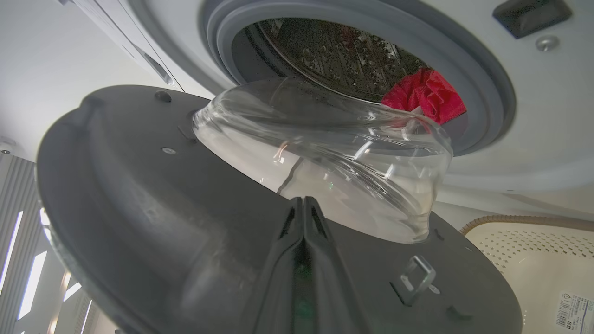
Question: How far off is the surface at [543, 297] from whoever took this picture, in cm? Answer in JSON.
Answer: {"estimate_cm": 38.1}

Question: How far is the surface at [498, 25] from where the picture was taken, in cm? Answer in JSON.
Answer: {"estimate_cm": 10.3}

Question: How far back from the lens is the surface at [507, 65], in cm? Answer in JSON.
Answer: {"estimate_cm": 12.1}

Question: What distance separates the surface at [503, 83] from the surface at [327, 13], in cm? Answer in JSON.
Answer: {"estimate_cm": 11.6}

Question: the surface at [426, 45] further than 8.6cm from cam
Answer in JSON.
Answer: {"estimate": true}

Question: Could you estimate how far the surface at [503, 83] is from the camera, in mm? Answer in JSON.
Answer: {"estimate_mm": 135}

